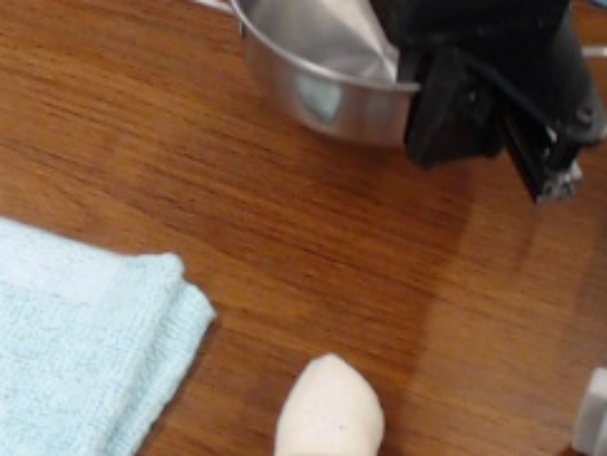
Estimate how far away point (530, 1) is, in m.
0.37
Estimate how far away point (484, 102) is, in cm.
39.3
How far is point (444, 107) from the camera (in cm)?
40.0
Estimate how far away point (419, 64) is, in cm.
42.4
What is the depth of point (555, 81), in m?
0.37
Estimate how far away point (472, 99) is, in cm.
39.0
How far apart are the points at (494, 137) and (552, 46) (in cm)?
5.4
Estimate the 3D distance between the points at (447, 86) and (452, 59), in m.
0.008
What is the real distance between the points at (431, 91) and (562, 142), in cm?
4.6
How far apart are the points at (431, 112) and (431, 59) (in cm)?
2.2
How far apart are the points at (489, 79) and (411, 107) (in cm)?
5.6
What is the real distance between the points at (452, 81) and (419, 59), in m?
0.03
